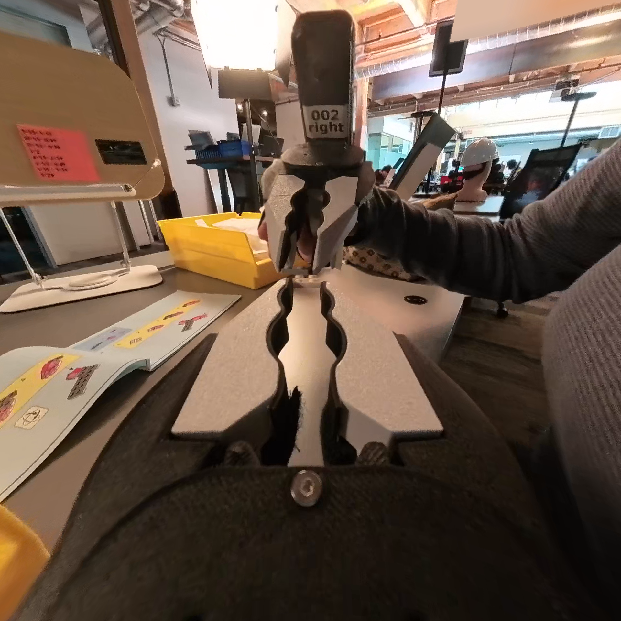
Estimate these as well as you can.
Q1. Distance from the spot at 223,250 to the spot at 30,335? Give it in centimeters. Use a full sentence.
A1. In the real scene, the spot at 30,335 and the spot at 223,250 are separated by 27.7 centimeters, point to point.

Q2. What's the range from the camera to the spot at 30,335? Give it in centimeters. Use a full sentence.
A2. In this image, the depth of the spot at 30,335 is roughly 33.3 centimeters.

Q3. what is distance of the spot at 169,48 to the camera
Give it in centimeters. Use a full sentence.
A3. Seen from the camera, the spot at 169,48 lies at a depth of 396.6 centimeters.

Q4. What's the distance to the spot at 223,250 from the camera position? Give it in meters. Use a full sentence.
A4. The camera is separated from the spot at 223,250 by 0.462 meters.

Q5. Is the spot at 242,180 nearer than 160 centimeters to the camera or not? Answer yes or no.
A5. no

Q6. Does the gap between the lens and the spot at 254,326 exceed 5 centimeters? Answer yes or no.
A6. yes

